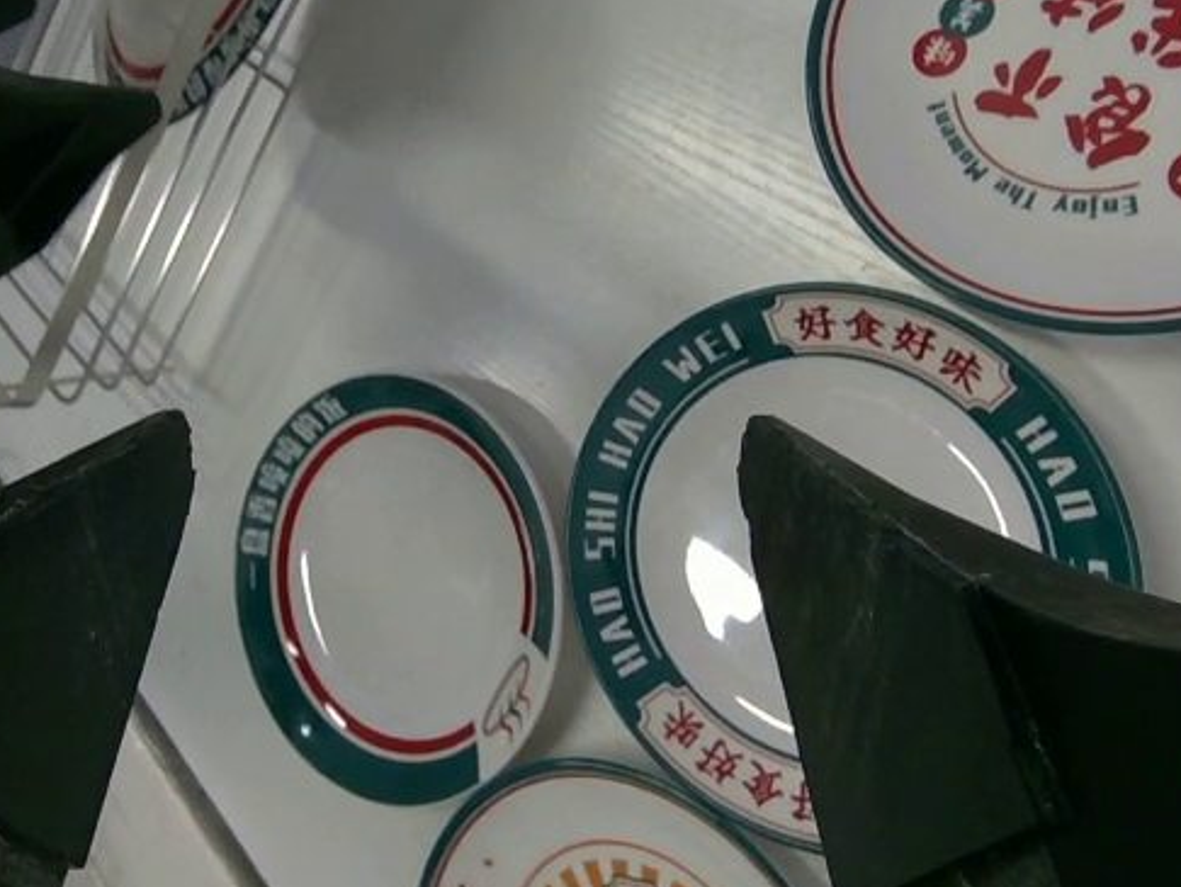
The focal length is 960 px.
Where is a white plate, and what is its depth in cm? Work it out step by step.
Pixel: (397, 550)
Endpoints: (398, 377), (398, 803)
Size in the image = 803 − 377 = 426 px
Actual size ≈ 19.9 cm
Distance from the camera = focal length × actual size / size in the image = 960 × 19.9 / 426 = 44.8 cm
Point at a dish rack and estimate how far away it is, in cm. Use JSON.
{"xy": [166, 234], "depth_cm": 60.2}
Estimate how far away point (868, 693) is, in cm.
9.7
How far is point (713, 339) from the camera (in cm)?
37.7
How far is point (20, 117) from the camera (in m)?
0.291
